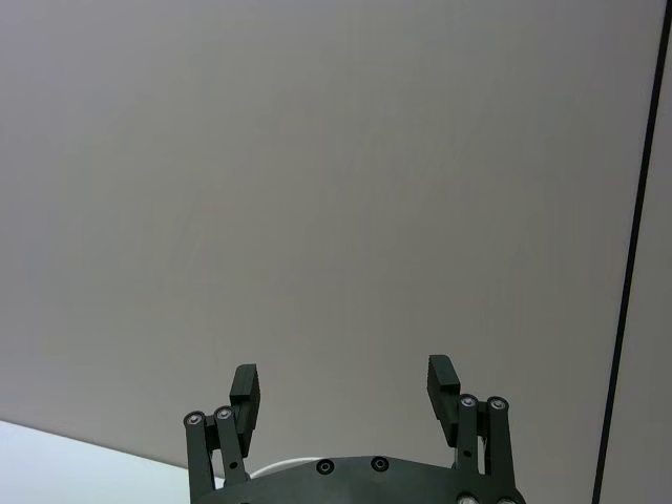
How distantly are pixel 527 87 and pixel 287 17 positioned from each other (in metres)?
0.173

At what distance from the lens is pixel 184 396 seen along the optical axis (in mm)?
395

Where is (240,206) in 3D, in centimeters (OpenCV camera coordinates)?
(-7.6, -3.8, 33.7)

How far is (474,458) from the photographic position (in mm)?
124

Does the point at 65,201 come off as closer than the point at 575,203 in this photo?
No

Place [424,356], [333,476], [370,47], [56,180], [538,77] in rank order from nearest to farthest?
[333,476] → [538,77] → [370,47] → [424,356] → [56,180]

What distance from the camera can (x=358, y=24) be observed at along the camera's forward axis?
0.927 ft

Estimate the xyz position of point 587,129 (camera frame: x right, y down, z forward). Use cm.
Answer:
(15.8, -7.7, 25.6)

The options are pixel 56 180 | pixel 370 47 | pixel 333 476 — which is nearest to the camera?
pixel 333 476

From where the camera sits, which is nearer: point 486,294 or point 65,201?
point 486,294

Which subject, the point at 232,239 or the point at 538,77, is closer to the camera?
the point at 538,77

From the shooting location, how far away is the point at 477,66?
0.267 meters

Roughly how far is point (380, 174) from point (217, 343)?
0.208m

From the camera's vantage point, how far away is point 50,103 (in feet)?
1.209

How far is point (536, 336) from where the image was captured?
290 mm

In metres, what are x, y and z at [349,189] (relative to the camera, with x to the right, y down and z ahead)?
(0.011, -0.047, 0.308)

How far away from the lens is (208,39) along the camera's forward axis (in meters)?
0.316

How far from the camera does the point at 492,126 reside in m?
0.271

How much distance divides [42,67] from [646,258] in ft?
1.631

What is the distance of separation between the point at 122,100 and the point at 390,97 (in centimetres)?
22.8

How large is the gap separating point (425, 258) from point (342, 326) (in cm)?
8.6

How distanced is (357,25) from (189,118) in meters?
0.150

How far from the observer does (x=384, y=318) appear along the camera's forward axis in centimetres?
32.0
